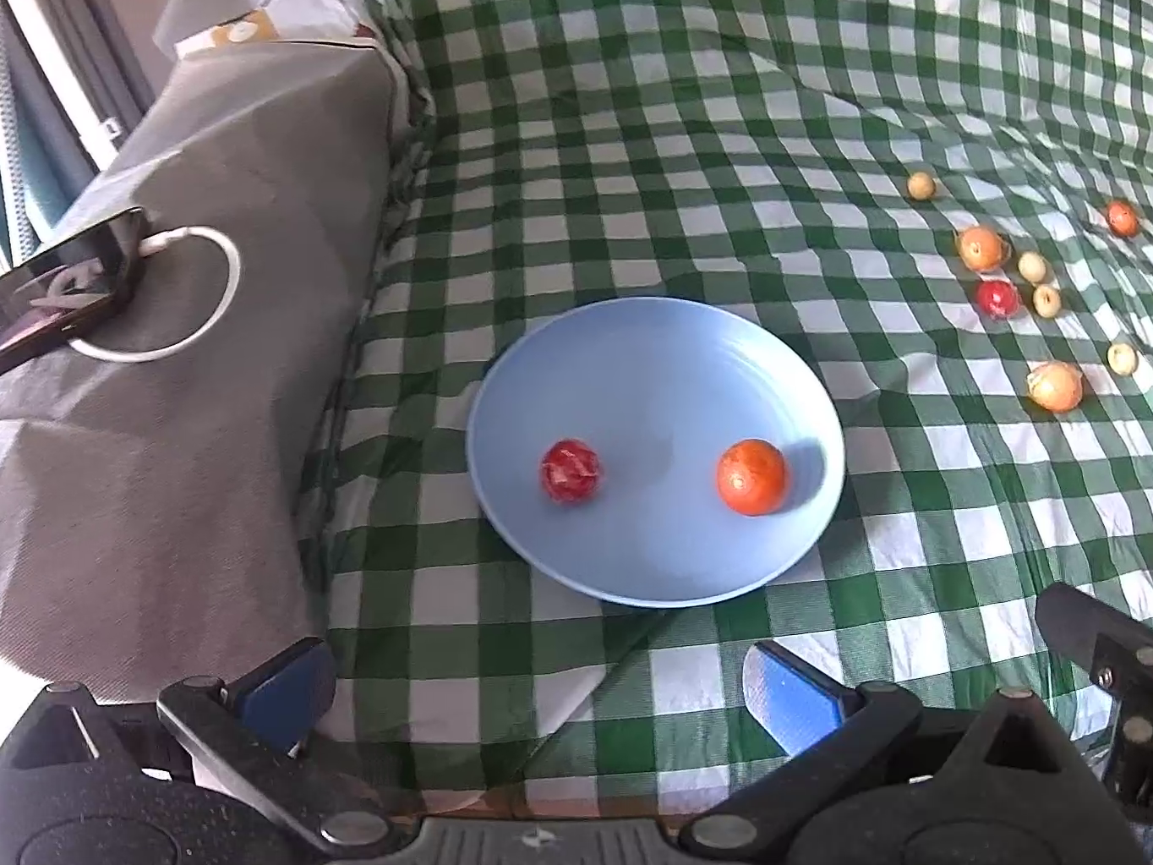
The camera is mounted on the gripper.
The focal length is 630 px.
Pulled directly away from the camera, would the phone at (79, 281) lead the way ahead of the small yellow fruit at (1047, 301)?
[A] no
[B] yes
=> A
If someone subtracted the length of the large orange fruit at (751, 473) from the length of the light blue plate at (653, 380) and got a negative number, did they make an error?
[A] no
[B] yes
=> B
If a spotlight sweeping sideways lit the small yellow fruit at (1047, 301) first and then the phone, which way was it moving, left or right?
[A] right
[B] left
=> B
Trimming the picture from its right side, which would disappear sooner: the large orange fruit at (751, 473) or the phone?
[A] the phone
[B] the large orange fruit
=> B
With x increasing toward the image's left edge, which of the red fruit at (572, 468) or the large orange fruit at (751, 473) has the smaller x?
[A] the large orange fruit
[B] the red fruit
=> A
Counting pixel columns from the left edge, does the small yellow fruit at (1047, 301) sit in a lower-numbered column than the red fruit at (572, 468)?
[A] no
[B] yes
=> A
